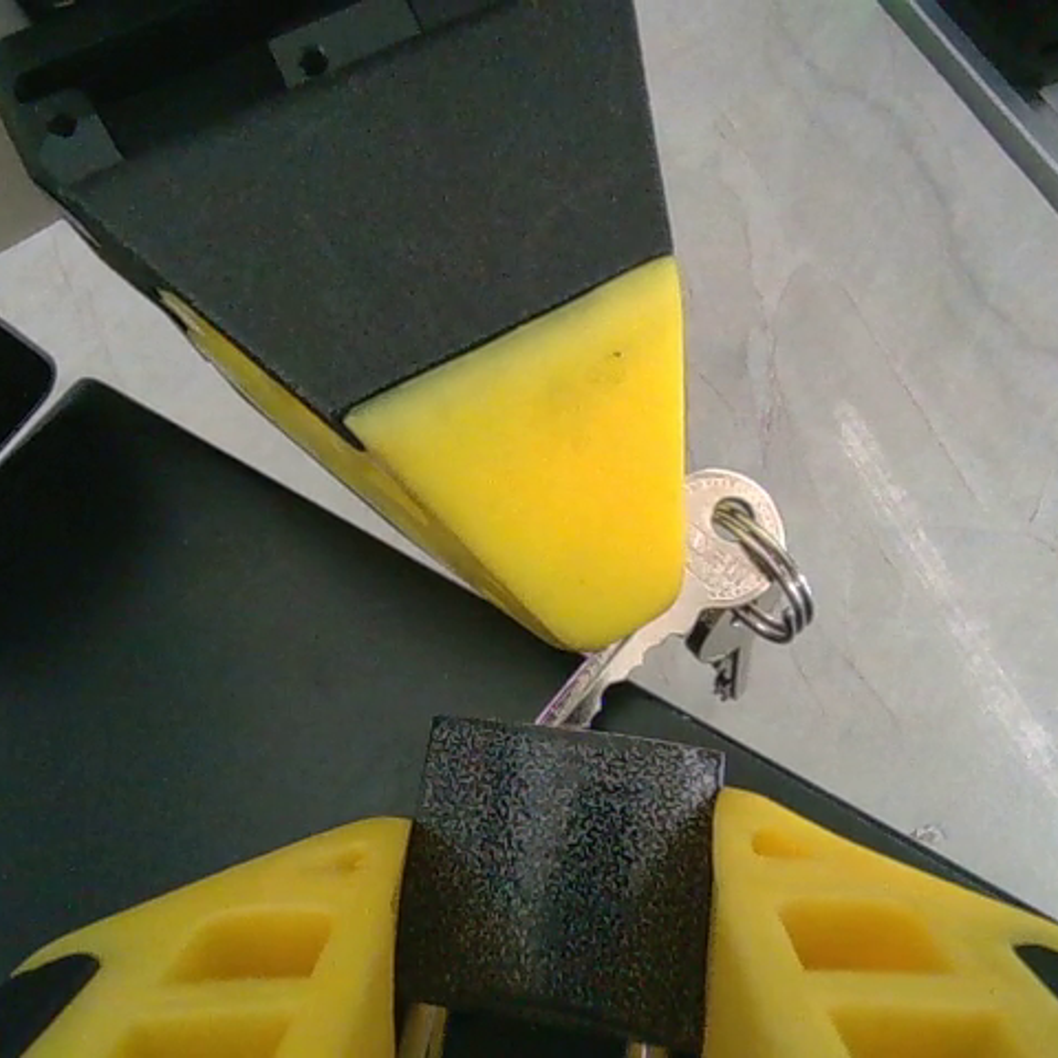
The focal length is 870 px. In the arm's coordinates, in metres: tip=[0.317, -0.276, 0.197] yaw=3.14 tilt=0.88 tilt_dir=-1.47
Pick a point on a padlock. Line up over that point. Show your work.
Padlock: at (558, 871)
Where the gripper would land: (552, 859)
Gap right in the image ~ 0.002 m
Gap up in the image ~ -0.001 m
Image right, in the arm's axes = (cos(yaw), sin(yaw)) = (cos(3.14), sin(3.14)) = (-1.000, 0.002)
Image up, in the arm's axes = (-sin(yaw), cos(yaw)) = (-0.002, -1.000)
Move = gap right * image right + gap up * image up = 0.002 * (-1.000, 0.002) + (-0.001) * (-0.002, -1.000) = (-0.002, 0.001) m
Goal = tip + move = (0.317, -0.276) + (-0.002, 0.001) = (0.315, -0.275) m
Distance to move = sqrt((-0.002)**2 + 0.001**2) = 0.002 m
Lined up already (within 0.02 m)? 0.002 < 0.02, so yes
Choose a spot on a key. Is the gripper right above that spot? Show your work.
Key: at (719, 556)
Where the gripper would land: (552, 859)
Gap right in the image ~ 0.021 m
Gap up in the image ~ 0.034 m
Image right, in the arm's axes = (cos(yaw), sin(yaw)) = (cos(3.14), sin(3.14)) = (-1.000, 0.002)
Image up, in the arm's axes = (-sin(yaw), cos(yaw)) = (-0.002, -1.000)
Move = gap right * image right + gap up * image up = 0.021 * (-1.000, 0.002) + 0.034 * (-0.002, -1.000) = (-0.021, -0.034) m
Goal = tip + move = (0.317, -0.276) + (-0.021, -0.034) = (0.296, -0.310) m
Distance to move = sqrt((-0.021)**2 + (-0.034)**2) = 0.040 m
Lined up (within 0.02 m)? 0.040 >= 0.02, so no
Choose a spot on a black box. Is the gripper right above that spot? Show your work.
Black box: at (139, 682)
Where the gripper would land: (552, 859)
Gap right in the image ~ -0.056 m
Gap up in the image ~ 0.024 m
Image right, in the arm's axes = (cos(yaw), sin(yaw)) = (cos(3.14), sin(3.14)) = (-1.000, 0.002)
Image up, in the arm's axes = (-sin(yaw), cos(yaw)) = (-0.002, -1.000)
Move = gap right * image right + gap up * image up = -0.056 * (-1.000, 0.002) + 0.024 * (-0.002, -1.000) = (0.056, -0.024) m
Goal = tip + move = (0.317, -0.276) + (0.056, -0.024) = (0.373, -0.300) m
Distance to move = sqrt(0.056**2 + (-0.024)**2) = 0.061 m
Lined up (within 0.02 m)? 0.061 >= 0.02, so no
